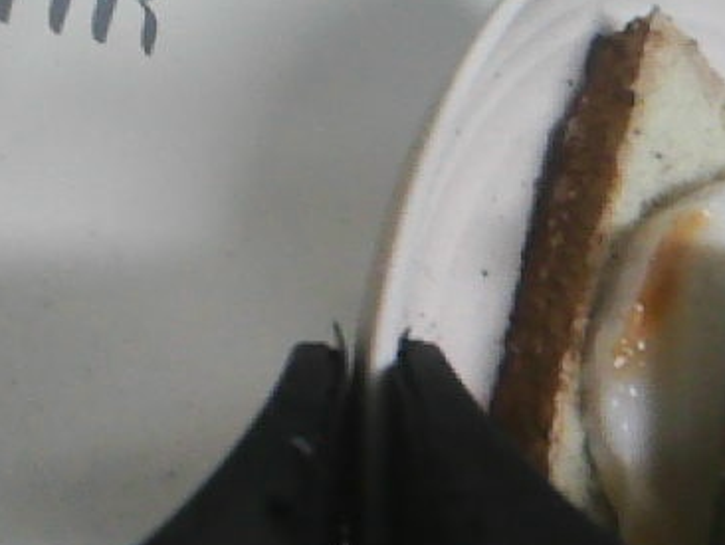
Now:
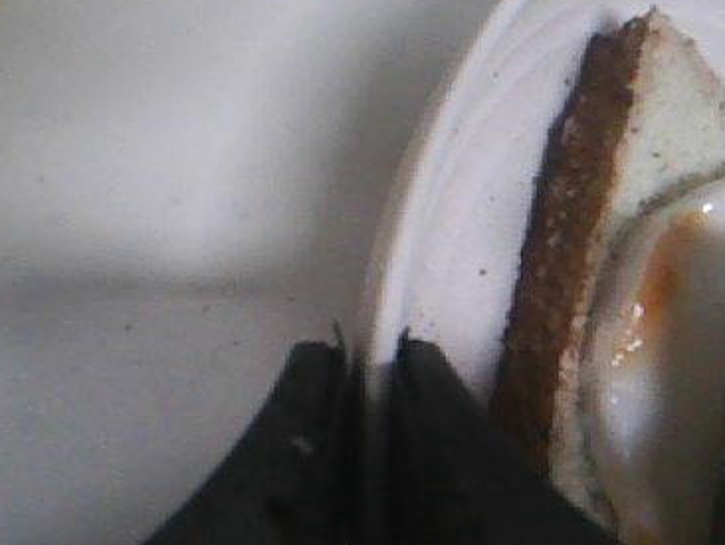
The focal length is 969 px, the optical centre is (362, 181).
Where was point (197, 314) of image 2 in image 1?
[10, 383]
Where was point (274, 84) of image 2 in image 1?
[77, 195]
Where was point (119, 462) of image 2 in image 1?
out of view
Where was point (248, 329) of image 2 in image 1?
[54, 394]
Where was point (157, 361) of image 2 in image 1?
out of view
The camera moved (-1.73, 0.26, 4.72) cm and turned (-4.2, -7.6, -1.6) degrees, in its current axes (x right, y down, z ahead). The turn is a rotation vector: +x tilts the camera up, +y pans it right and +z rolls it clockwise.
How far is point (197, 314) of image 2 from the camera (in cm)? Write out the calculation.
Same point in image 1: (10, 383)
Lens distortion: small
Corrected for the turn = (10, 383) rotated by (4.2, 7.6, 1.6) degrees = (149, 296)
Parallax in x = 149 - 197 = -48 px
Pixels from centre = 149 - 362 = -213 px
Depth = (focal length * move right - pixels from centre * move ahead) / parallax = (969 * (-1.73) - (-213) * 4.72) / (-48) = (-1676.37 - (-1005.36)) / (-48) = -671.01 / (-48) = 14.0 cm
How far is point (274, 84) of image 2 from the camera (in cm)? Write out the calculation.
Same point in image 1: (77, 195)
Lens distortion: small
Corrected for the turn = (77, 195) rotated by (4.2, 7.6, 1.6) degrees = (213, 118)
Parallax in x = 213 - 274 = -61 px
Pixels from centre = 213 - 362 = -149 px
Depth = (focal length * move right - pixels from centre * move ahead) / parallax = (969 * (-1.73) - (-149) * 4.72) / (-61) = (-1676.37 - (-703.28)) / (-61) = -973.09 / (-61) = 16.0 cm
